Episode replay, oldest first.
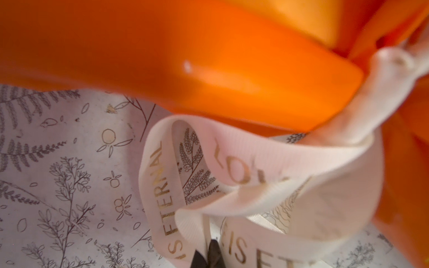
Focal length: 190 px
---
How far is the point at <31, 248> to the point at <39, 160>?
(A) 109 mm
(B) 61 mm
B
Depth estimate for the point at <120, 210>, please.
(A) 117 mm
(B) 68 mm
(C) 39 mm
A
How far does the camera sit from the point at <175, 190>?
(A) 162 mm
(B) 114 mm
B
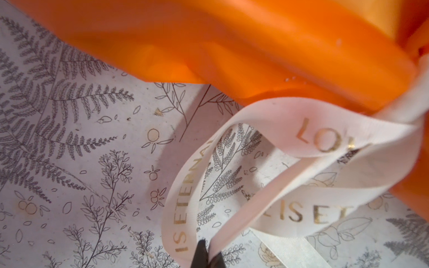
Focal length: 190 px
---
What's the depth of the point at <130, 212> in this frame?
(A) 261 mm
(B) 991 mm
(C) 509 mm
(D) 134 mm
D
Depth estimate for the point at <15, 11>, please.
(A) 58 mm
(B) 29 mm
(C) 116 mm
C
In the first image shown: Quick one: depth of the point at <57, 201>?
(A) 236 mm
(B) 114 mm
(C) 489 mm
B
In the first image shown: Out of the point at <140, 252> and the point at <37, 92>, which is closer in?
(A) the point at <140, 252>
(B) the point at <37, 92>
B
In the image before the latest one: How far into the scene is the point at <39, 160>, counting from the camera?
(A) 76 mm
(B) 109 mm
B
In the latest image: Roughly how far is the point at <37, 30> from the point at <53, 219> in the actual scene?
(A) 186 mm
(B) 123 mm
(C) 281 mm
B
